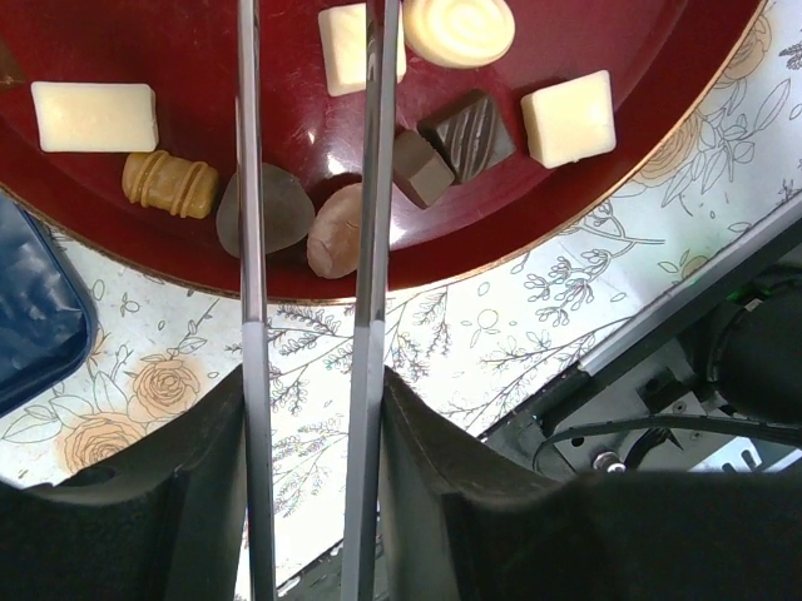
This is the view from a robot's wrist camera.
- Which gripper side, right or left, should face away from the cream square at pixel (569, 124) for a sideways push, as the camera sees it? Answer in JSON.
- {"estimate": "left"}
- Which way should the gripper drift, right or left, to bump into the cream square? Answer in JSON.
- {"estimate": "right"}
